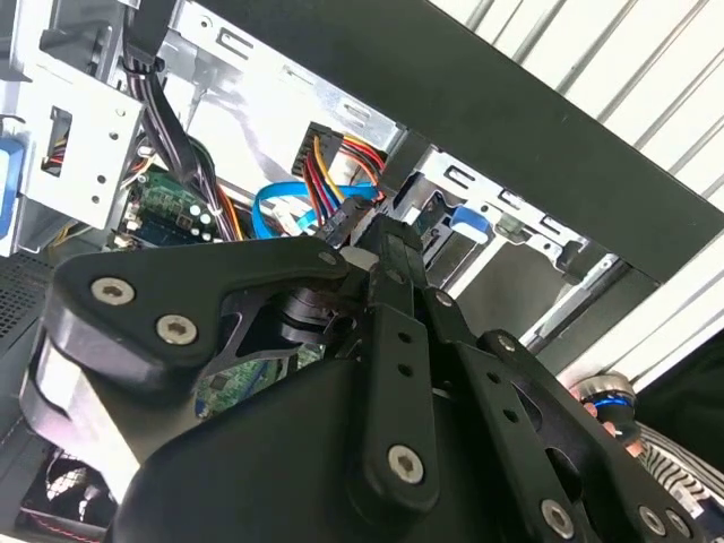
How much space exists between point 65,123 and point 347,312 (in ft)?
0.461

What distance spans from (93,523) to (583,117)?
0.414 m

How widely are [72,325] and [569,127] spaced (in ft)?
0.520

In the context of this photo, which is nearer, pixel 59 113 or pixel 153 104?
pixel 59 113

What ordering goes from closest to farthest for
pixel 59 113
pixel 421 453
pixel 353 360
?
pixel 421 453 < pixel 353 360 < pixel 59 113

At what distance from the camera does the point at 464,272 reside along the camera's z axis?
0.213m

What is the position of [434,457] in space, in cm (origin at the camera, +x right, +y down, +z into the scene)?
(1.2, 2.9, 6.9)

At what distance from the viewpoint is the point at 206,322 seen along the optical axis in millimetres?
78

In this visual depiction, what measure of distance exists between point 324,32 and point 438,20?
1.42 inches

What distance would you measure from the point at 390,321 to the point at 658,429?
2.581ft

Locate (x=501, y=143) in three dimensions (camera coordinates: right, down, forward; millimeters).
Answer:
(51, -45, 160)

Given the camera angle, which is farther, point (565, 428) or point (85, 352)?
point (565, 428)

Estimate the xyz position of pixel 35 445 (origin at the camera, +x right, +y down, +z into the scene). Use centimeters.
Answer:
(-27.1, 14.8, 36.9)

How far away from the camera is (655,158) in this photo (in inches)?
13.57

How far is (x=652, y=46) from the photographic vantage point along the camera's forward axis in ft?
1.006

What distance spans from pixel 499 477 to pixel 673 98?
36.1 centimetres

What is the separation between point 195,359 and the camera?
0.232 ft

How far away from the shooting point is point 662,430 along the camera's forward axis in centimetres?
68.9

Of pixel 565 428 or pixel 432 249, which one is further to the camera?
pixel 432 249

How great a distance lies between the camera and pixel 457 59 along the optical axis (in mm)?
145

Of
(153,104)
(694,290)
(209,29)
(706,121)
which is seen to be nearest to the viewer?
(209,29)

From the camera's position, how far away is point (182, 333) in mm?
74

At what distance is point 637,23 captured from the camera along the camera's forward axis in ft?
0.978
